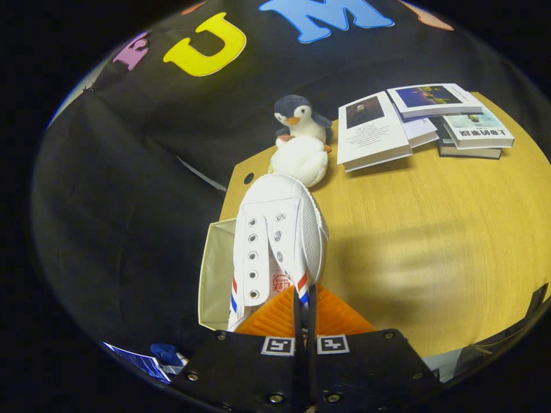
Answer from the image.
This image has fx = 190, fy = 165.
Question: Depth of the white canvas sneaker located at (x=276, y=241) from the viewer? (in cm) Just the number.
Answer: 14.6

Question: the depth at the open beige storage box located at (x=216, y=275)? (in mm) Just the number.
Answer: 377

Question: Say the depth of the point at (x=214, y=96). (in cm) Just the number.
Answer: 61.2

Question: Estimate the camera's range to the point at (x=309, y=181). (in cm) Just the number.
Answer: 45.5

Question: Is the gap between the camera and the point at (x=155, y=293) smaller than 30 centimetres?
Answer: No

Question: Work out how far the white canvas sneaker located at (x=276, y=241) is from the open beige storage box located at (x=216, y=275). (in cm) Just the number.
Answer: 30.3

